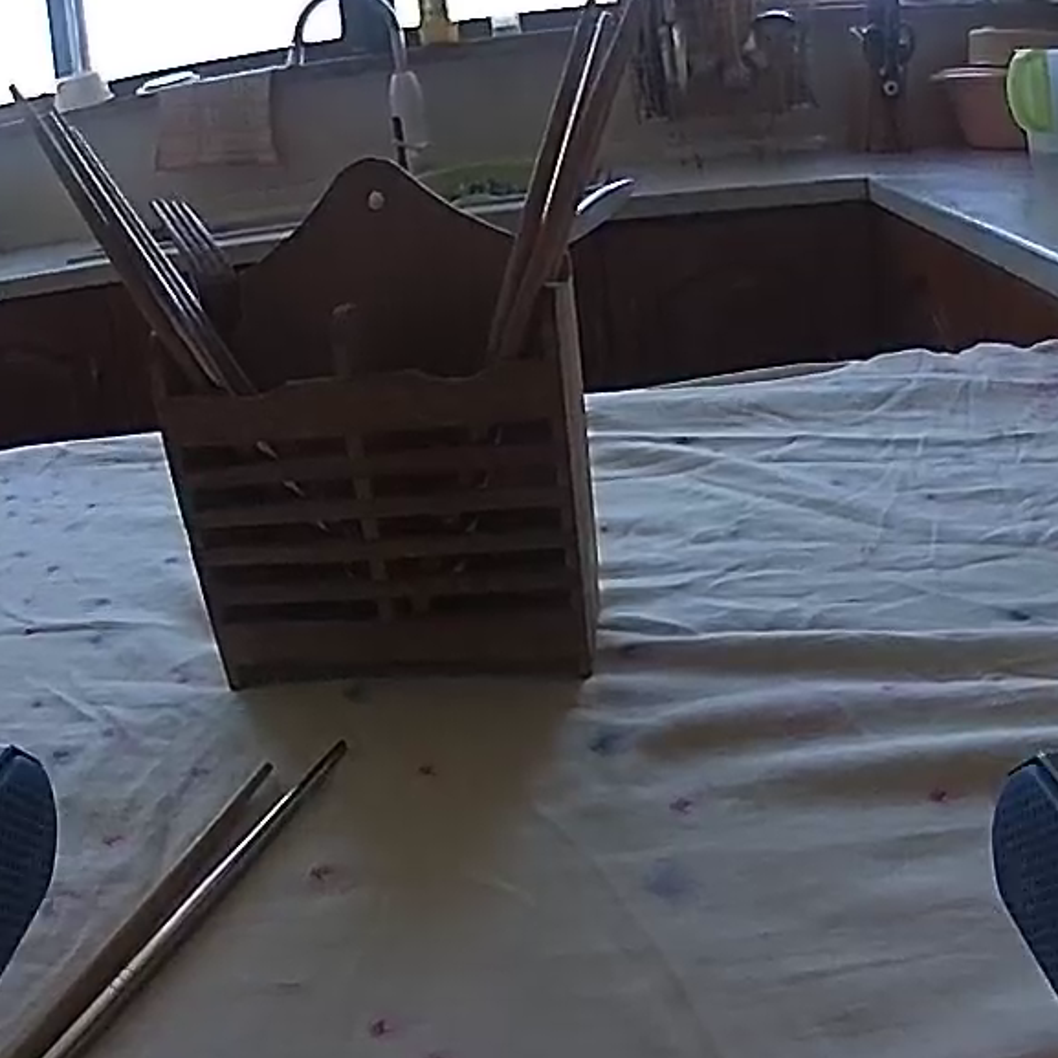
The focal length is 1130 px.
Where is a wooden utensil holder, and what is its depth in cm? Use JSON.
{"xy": [396, 521], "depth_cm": 38.9}
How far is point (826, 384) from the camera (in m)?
0.682
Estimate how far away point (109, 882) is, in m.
0.299
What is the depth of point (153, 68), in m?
2.168
